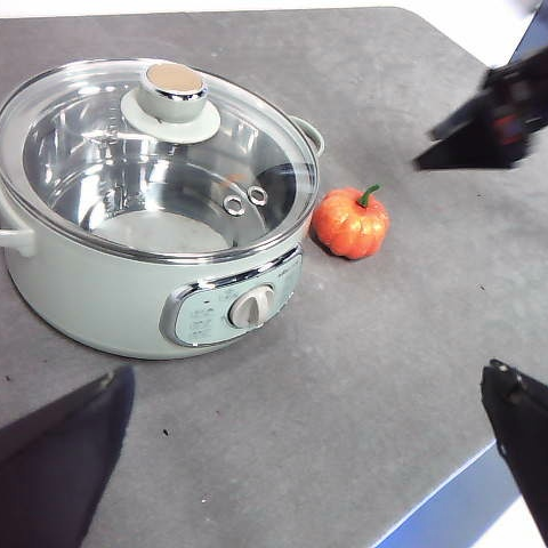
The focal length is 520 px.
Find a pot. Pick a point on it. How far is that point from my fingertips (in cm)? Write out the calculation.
Where the fingertips would meet: pixel (310, 379), depth: about 13.3 cm
Pot: pixel (148, 218), depth: about 51.7 cm
Forward = object depth - fingertip depth = 51.7 - 13.3 = 38.4 cm
Right of the fingertips: about -16.1 cm
Down from the fingertips: about -8.3 cm
Total distance = sqrt(forward^2 + right^2 + down^2) = sqrt(38.4^2 + (-16.1)^2 + (-8.3)^2) = 42.5 cm
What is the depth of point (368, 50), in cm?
95.5
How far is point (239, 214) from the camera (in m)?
0.50
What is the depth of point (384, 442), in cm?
44.3
